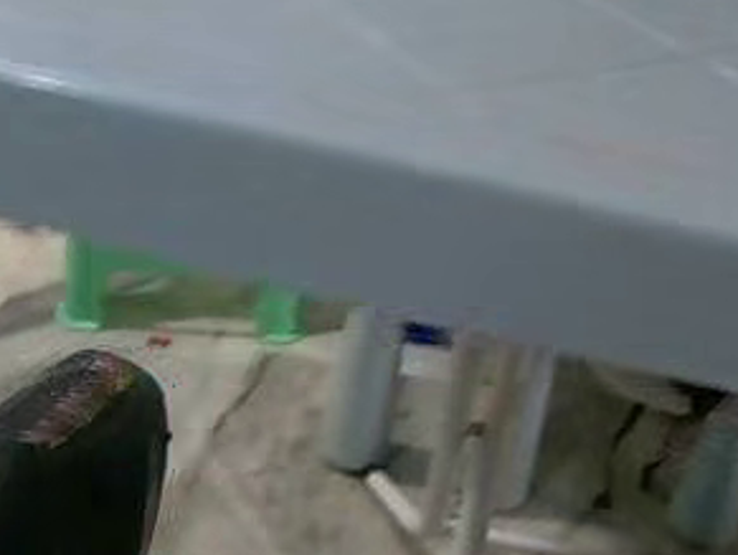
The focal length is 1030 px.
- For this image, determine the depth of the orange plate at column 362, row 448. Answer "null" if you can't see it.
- null
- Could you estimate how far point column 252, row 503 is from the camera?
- Point column 252, row 503 has a depth from the camera of 116.4 cm.
